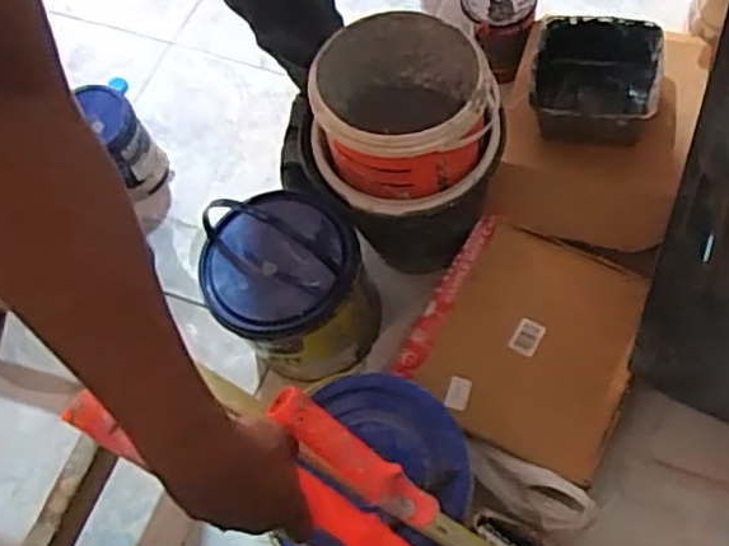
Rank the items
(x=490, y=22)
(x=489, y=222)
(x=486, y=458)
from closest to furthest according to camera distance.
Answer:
(x=486, y=458)
(x=489, y=222)
(x=490, y=22)

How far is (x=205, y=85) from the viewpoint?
1.260 metres

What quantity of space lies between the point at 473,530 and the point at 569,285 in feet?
1.145

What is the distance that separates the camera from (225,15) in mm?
1254

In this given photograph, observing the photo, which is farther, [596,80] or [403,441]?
[596,80]

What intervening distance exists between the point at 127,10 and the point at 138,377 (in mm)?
960

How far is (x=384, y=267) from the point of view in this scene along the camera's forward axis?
1.051 meters

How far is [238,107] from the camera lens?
3.885ft

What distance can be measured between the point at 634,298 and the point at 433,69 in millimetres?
371

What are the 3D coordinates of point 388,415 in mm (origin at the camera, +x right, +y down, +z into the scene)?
(27, 145, 762)

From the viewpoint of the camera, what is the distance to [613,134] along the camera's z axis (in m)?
0.959

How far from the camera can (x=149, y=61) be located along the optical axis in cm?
122.5

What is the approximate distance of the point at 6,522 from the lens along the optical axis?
3.289ft

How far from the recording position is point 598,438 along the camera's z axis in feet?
2.653

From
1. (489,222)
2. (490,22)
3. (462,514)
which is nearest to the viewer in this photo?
(462,514)

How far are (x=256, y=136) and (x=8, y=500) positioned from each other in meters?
0.590

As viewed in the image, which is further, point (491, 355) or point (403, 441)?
point (491, 355)

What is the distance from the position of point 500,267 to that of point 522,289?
3.9 centimetres

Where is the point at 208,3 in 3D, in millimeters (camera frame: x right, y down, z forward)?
(-254, -448, 1261)

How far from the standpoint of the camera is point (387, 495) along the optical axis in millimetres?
607

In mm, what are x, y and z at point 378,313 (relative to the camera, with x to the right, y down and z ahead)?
(23, 56, 1032)

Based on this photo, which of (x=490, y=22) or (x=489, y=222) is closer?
(x=489, y=222)

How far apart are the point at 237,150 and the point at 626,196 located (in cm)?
58.5
